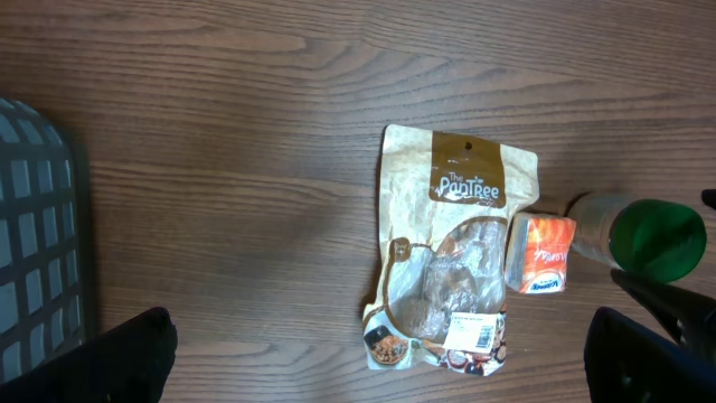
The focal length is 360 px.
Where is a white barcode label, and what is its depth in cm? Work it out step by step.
Pixel: (471, 331)
Opposite edges: (468, 350), (472, 313)
Span in pixels = sqrt((472 - 468)^2 + (350 - 313)^2) = 37 px
Real span ≈ 3.5 cm
Depth = focal length * real span / span in pixels = 360 * 3.5 / 37 = 34.1 cm
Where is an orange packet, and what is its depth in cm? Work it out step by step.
Pixel: (543, 233)
Opposite edges: (532, 292), (545, 215)
Span in pixels = sqrt((545 - 532)^2 + (292 - 215)^2) = 78 px
Real span ≈ 7.4 cm
Depth = focal length * real span / span in pixels = 360 * 7.4 / 78 = 34.2 cm
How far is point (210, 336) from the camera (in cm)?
34.1
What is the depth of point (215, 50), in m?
0.308
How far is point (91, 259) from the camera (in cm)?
31.3
